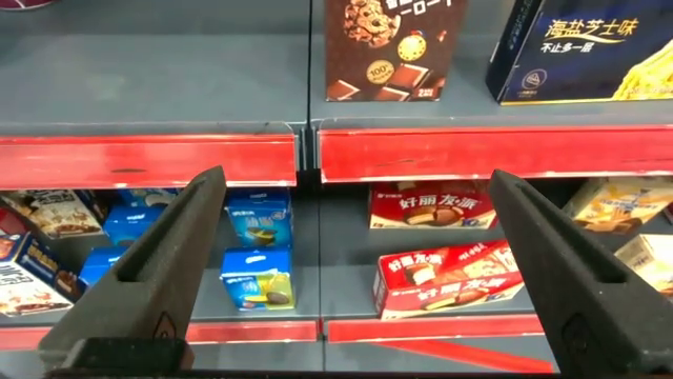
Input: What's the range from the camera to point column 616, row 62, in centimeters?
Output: ~24.9 centimeters.
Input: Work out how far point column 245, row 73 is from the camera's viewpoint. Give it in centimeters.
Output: ~29.8 centimeters.
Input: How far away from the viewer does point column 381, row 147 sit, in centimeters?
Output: ~25.9 centimeters.
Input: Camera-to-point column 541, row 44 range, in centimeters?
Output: ~23.7 centimeters.
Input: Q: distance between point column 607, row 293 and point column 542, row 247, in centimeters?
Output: ~1.9 centimeters.
